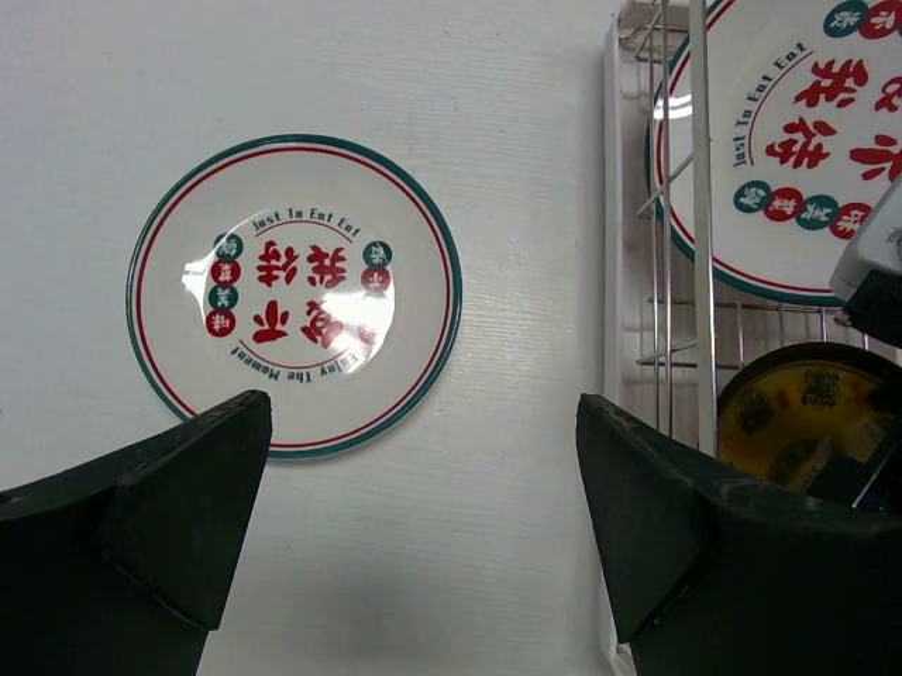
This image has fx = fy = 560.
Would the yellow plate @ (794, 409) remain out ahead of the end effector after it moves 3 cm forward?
yep
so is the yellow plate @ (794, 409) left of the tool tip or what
nope
